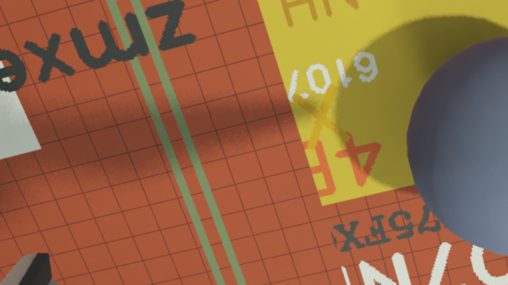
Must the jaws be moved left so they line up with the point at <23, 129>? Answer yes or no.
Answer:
yes
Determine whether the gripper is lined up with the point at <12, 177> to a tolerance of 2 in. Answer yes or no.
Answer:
no
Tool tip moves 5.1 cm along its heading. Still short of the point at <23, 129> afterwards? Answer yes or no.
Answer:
yes
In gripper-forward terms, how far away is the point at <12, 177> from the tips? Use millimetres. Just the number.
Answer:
112
